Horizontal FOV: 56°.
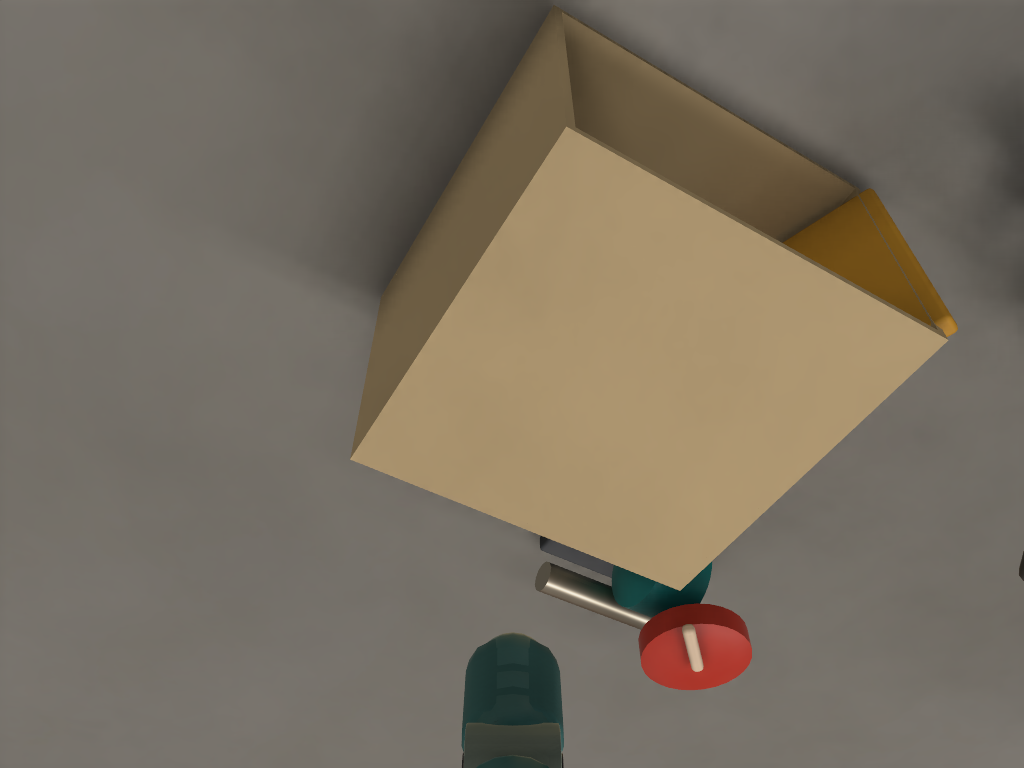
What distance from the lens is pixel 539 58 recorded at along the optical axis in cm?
32.0

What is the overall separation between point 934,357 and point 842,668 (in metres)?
0.23

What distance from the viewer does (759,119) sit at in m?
0.36

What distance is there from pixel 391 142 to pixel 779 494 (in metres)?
0.19

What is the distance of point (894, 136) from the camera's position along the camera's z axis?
0.36 m

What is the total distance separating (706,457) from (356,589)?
0.27 m

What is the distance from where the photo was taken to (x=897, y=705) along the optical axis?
0.60m

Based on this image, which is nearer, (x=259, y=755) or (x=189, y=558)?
(x=189, y=558)

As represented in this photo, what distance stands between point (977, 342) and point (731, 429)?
169mm

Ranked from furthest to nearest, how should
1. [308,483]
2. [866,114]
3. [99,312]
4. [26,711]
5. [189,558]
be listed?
[26,711] > [189,558] > [308,483] > [99,312] > [866,114]

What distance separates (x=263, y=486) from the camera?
48.1 centimetres

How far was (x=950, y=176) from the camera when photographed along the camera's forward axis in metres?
0.38

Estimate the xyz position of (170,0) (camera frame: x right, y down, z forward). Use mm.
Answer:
(-118, -132, 333)

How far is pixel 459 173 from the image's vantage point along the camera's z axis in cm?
36.4

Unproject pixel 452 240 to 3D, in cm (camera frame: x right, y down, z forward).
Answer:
(-2.0, -4.9, 32.7)

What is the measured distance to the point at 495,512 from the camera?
0.35m

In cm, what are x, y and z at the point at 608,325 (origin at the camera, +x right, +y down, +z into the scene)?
(3.0, -1.8, 29.7)

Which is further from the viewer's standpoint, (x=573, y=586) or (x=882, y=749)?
(x=882, y=749)

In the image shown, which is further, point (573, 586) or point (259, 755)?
point (259, 755)

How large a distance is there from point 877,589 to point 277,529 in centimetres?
32.6

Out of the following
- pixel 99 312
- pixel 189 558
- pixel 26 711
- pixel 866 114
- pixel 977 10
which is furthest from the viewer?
pixel 26 711

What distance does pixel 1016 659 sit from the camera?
0.57m

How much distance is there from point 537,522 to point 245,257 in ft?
0.54
